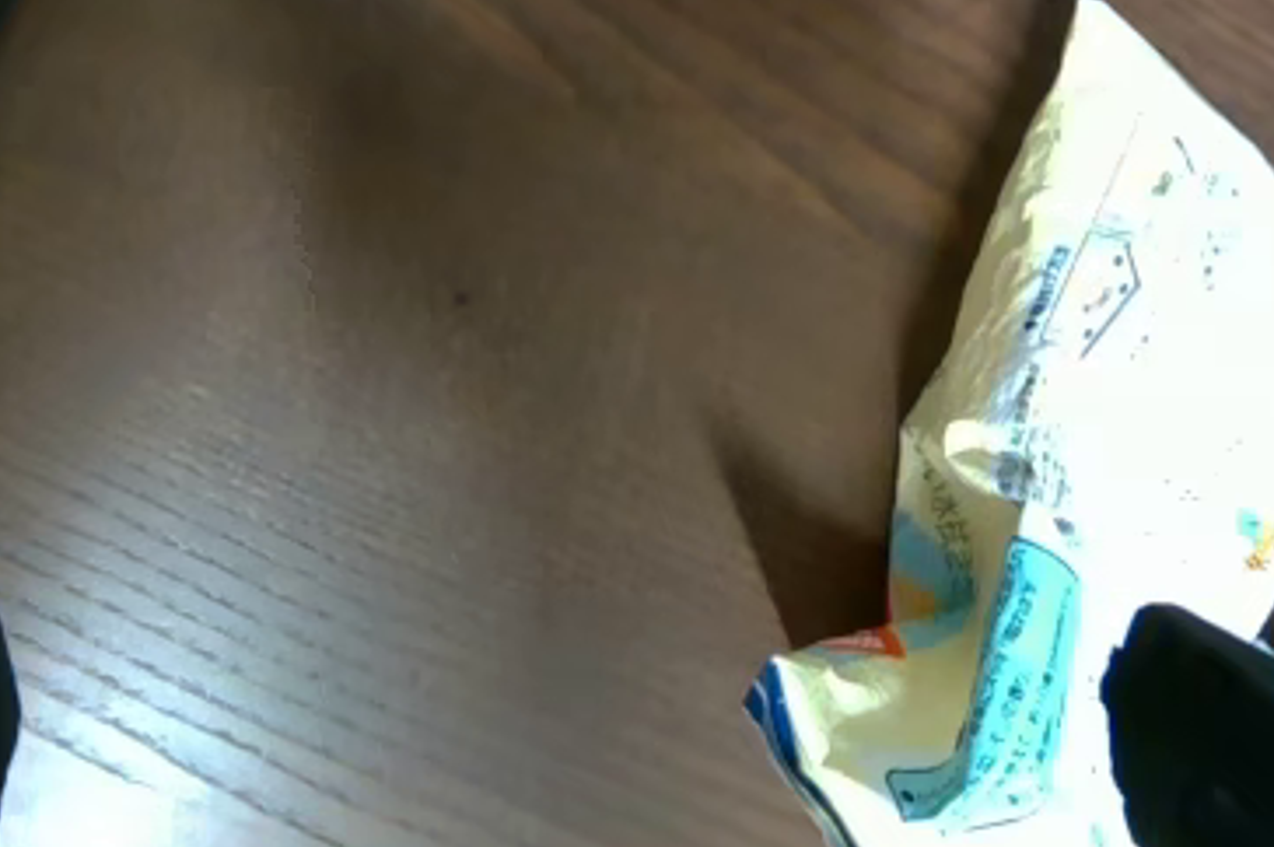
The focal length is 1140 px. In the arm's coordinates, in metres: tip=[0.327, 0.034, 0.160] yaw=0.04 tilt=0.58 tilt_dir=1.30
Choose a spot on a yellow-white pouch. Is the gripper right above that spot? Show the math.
Yellow-white pouch: pixel (1167, 386)
Spot straight below the gripper: (401, 482)
Error right in the picture ≈ 0.163 m
Error up in the picture ≈ 0.023 m
Picture right, in the arm's axes = (cos(yaw), sin(yaw)) = (cos(0.04), sin(0.04)) = (0.999, 0.040)
Picture up, in the arm's axes = (-sin(yaw), cos(yaw)) = (-0.040, 0.999)
Move = error right × picture right + error up × picture up = 0.163 × (0.999, 0.040) + 0.023 × (-0.040, 0.999) = (0.162, 0.029) m
Target = tip + move = (0.327, 0.034) + (0.162, 0.029) = (0.489, 0.063) m
Length of the move = √(0.162² + 0.029²) = 0.165 m
Lined up (within 0.02 m)? 0.165 ≥ 0.02, so no
